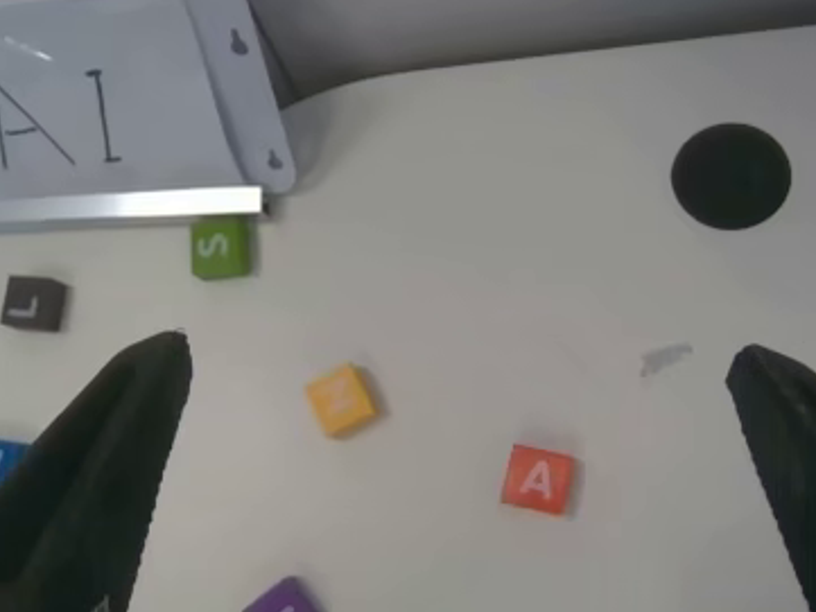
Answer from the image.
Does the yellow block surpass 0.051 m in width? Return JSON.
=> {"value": false}
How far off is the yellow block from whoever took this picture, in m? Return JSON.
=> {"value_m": 0.383}
